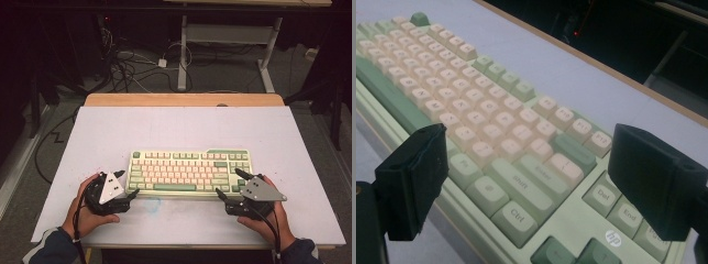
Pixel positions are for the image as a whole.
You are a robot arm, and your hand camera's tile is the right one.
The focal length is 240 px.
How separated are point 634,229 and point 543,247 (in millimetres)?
62

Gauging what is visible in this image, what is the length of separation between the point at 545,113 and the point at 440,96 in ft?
0.303

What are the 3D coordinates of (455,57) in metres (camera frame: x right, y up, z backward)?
(-0.079, 0.077, -0.242)

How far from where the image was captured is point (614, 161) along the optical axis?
4.07 inches

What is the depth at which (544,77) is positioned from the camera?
1.134 ft

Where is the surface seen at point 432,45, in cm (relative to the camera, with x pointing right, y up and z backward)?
(-10.6, 9.2, -24.5)

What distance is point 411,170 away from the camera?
63 mm

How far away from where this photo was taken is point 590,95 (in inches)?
13.64

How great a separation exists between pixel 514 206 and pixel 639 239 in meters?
0.080

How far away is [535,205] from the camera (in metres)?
0.144

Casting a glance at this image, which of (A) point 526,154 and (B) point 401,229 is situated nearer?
(B) point 401,229

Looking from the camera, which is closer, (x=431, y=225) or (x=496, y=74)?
(x=431, y=225)

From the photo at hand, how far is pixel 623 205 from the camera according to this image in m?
0.164

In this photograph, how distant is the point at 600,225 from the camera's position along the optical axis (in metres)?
0.154

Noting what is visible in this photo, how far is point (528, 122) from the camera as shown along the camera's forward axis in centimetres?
19.8

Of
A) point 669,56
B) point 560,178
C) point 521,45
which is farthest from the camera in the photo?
point 669,56

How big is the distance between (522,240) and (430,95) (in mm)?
134

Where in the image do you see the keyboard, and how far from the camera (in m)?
[458, 104], 0.193 m
